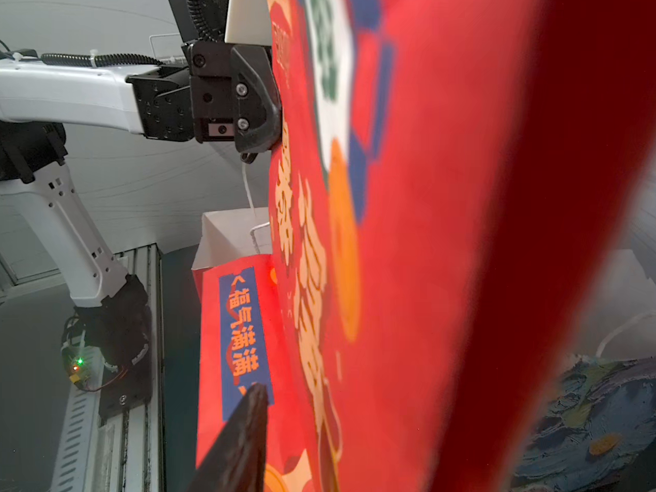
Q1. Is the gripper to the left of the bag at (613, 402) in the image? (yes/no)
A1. Yes

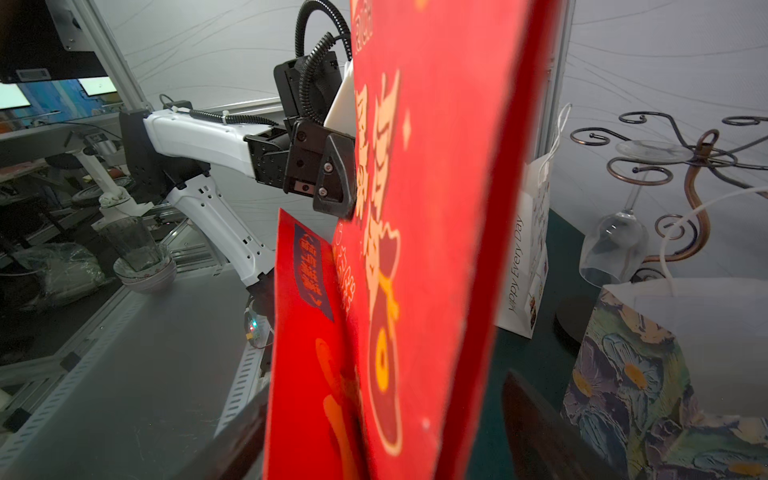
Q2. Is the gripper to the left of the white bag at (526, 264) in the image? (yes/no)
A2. Yes

